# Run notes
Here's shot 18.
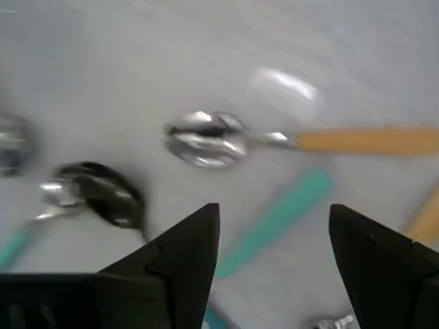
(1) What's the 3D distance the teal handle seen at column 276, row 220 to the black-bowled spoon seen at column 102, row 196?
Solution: About 14.6 centimetres, straight-line.
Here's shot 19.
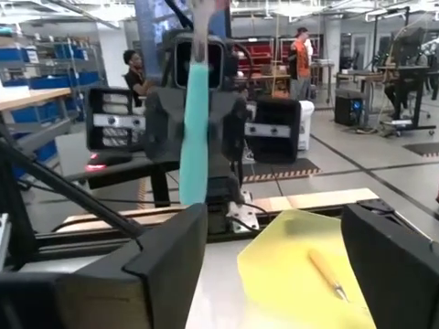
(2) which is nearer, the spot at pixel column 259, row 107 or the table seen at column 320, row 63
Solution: That's the spot at pixel column 259, row 107.
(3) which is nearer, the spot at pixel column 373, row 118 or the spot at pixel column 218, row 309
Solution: The spot at pixel column 218, row 309 sits closer.
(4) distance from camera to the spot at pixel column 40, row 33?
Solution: Roughly 478.6 centimetres from the viewpoint.
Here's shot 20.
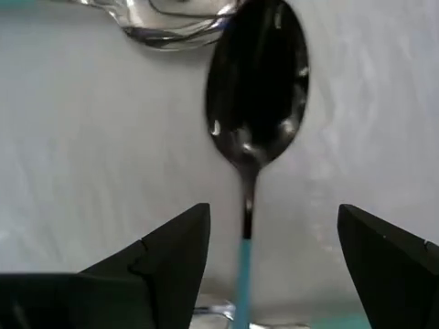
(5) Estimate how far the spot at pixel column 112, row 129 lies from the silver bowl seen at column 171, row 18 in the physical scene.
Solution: That's roughly 5.5 centimetres.
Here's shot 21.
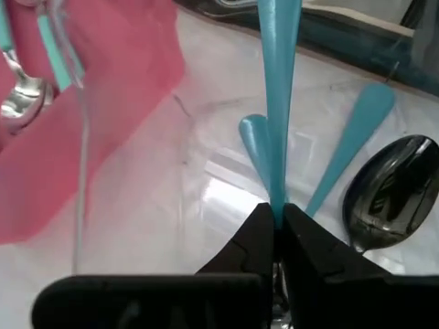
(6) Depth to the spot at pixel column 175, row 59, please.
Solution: Roughly 21.4 centimetres.
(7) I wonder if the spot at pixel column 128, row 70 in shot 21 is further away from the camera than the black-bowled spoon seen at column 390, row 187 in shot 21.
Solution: Yes
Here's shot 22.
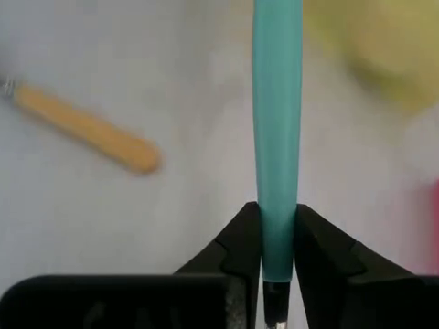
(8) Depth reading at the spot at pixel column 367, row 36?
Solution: 22.7 centimetres, roughly.
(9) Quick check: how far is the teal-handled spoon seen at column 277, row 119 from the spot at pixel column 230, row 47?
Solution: Roughly 18.5 centimetres.
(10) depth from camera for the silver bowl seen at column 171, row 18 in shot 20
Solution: Looks like 12.7 centimetres.
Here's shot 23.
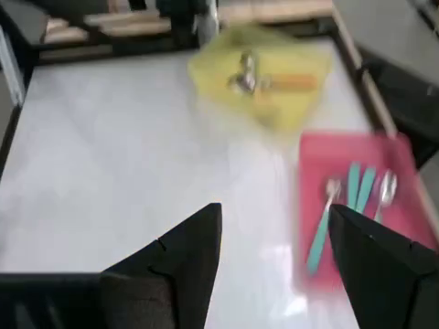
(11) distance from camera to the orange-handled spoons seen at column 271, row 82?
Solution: It's roughly 67.3 centimetres from the lens.
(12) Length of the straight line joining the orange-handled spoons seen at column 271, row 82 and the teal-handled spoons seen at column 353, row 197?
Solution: Roughly 32.4 centimetres in a straight line.
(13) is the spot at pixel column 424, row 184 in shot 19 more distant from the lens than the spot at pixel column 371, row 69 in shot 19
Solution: No
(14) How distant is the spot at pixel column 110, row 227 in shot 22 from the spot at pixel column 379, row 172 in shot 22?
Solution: It's about 20.1 centimetres.
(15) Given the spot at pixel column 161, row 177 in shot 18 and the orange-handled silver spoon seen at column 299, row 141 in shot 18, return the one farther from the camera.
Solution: The spot at pixel column 161, row 177 in shot 18, by depth.
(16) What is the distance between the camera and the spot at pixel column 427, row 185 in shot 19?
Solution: Roughly 259.4 centimetres.
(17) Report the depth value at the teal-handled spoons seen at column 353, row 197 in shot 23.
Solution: That's 50.4 centimetres.
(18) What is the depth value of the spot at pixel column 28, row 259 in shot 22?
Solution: It's 17.4 centimetres away.
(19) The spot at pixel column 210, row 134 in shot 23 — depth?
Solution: Depth: 61.7 centimetres.
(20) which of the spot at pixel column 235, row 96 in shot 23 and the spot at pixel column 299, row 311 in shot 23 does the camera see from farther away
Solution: That's the spot at pixel column 235, row 96 in shot 23.
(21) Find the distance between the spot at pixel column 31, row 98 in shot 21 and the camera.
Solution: The depth is 22.5 centimetres.
